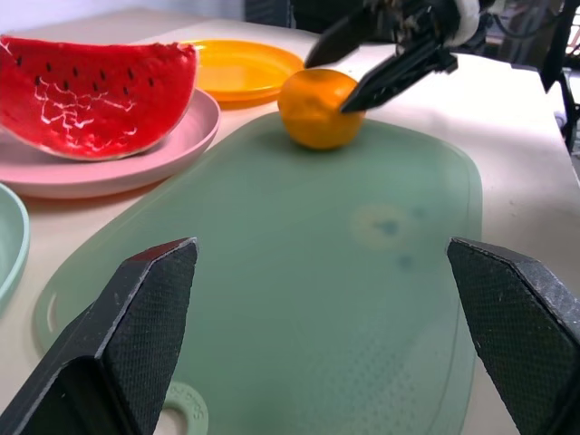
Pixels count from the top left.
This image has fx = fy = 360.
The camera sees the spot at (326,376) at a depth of 155 millimetres.
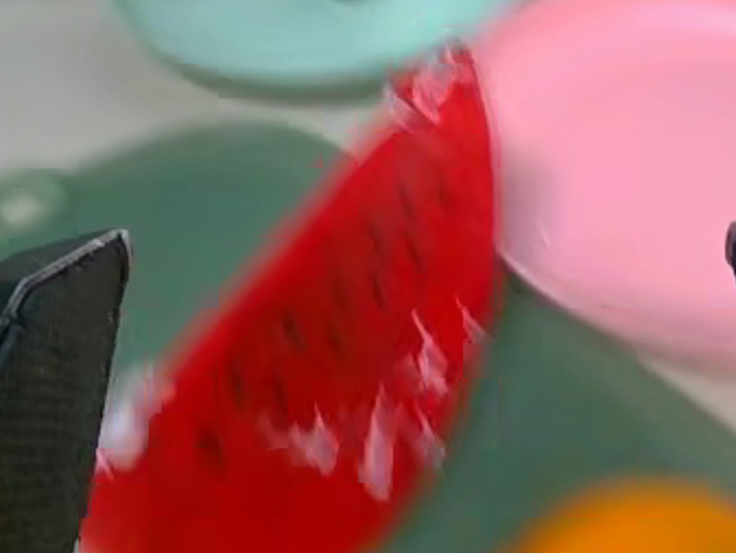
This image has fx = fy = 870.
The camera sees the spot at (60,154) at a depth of 330 millimetres.
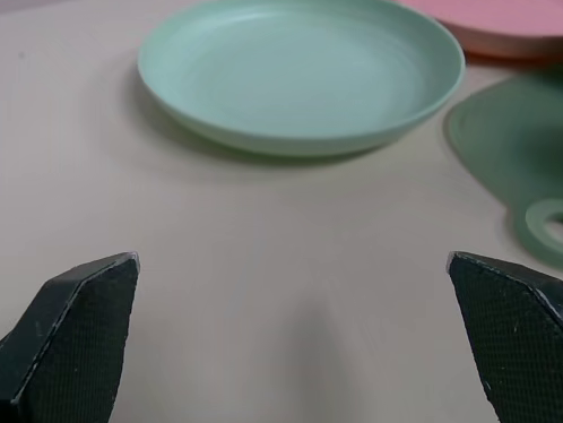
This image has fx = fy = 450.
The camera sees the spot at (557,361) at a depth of 68 millimetres.
